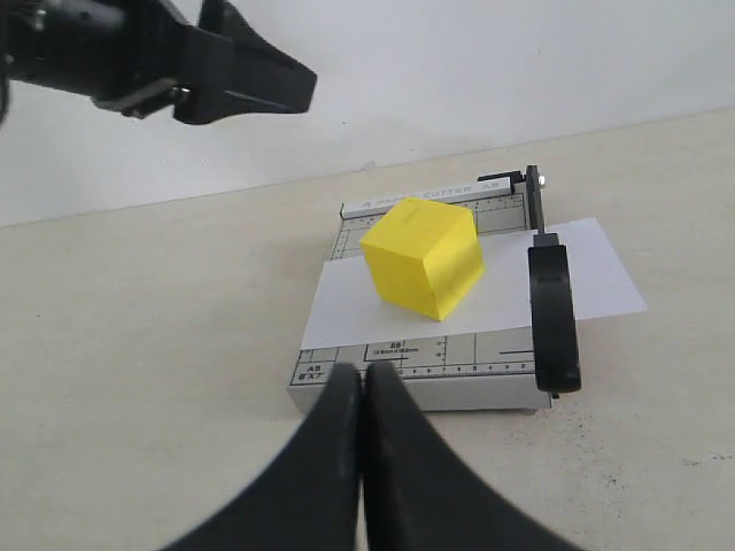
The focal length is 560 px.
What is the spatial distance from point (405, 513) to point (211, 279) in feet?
1.898

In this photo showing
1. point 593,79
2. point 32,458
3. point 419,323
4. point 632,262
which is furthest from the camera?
point 593,79

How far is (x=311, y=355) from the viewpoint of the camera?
1.391 feet

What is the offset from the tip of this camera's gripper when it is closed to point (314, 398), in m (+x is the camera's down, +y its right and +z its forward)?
(0.074, -0.036, 0.287)

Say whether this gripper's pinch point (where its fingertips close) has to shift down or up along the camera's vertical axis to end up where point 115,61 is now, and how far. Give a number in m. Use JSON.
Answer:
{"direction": "up", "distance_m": 0.120}

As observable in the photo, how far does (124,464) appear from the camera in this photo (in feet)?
1.478

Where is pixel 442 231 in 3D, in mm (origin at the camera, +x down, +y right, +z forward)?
(-14, 53, 389)

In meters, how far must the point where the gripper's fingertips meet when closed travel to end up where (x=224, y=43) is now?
0.219

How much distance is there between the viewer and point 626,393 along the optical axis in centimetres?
36.3

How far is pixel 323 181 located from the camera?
0.713m

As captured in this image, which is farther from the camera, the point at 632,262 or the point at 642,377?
the point at 632,262

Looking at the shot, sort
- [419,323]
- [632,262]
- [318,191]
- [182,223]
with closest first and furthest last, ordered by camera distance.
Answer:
[419,323], [632,262], [318,191], [182,223]

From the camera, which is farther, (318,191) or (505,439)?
(318,191)

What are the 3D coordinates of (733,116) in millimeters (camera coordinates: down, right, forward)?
(-130, 354, 550)

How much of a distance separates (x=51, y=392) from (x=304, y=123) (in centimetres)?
39.1

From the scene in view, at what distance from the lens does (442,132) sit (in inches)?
25.41

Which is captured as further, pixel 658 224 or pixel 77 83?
pixel 658 224

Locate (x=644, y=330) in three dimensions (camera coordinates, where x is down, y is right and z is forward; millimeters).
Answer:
(54, 193, 395)

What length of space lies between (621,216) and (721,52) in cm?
19.6

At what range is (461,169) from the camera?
2.076ft

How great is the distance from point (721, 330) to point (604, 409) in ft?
0.322

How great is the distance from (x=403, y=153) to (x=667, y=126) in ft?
0.908

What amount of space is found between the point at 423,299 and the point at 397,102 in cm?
30.4

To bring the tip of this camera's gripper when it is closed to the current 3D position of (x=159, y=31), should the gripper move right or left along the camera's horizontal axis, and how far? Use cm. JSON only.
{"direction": "left", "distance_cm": 9.5}

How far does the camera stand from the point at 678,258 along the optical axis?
0.434m

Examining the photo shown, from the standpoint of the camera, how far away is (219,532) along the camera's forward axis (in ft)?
0.202

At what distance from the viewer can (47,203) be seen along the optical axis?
0.863 metres
